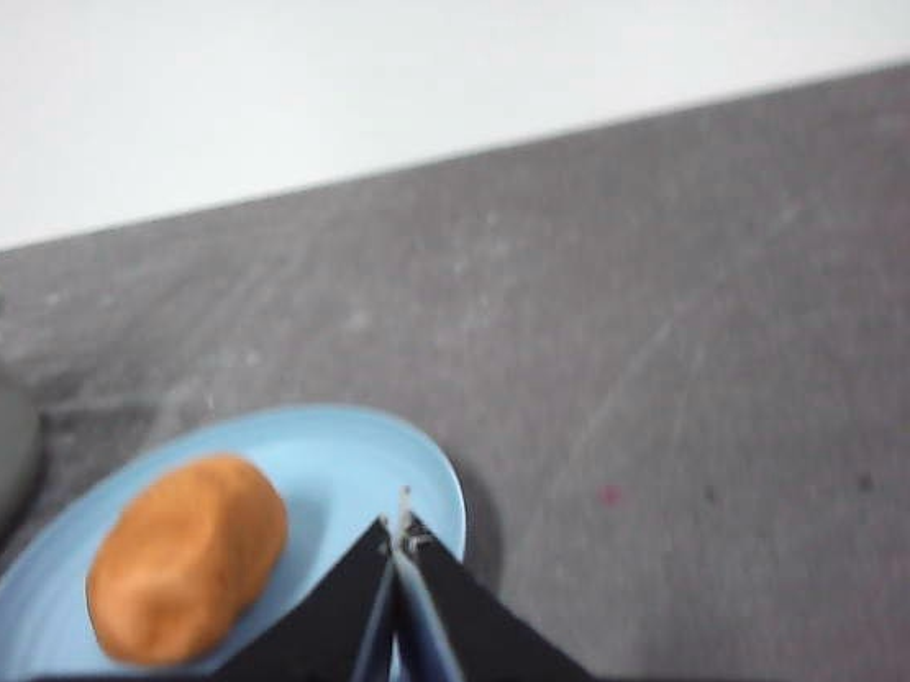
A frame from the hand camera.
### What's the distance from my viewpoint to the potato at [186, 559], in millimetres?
253 mm

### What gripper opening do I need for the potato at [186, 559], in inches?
2.3 in

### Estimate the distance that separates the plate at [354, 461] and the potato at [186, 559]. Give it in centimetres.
11.3 cm

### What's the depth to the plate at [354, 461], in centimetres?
35.0 cm

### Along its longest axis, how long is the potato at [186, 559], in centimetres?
8.4 cm

